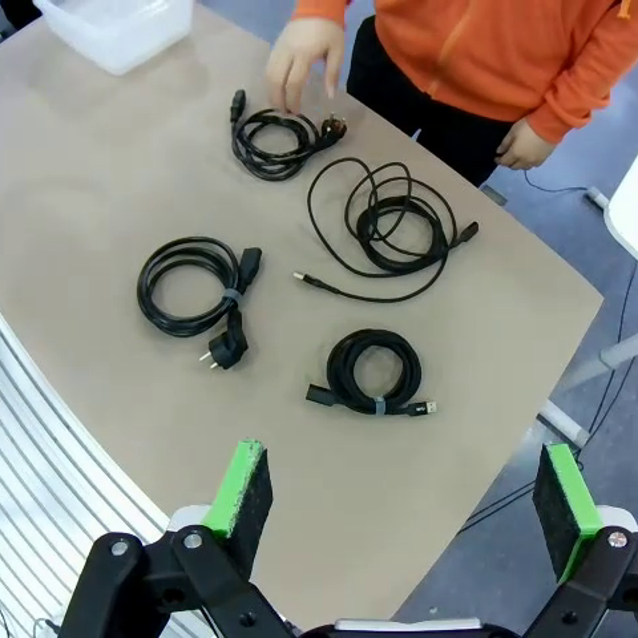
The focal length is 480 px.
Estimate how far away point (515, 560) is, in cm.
138.4
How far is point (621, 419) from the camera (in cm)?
160.7
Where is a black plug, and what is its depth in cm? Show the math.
Location: (229, 346)
Endpoints: (214, 367), (241, 324)
Size in the image = sqrt((241 - 214)**2 + (367 - 324)**2) = 51 px
Actual size ~ 5.6 cm
Distance = focal length * actual size / size in the image = 480 * 5.6 / 51 = 52.7 cm
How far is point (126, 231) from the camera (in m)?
0.551
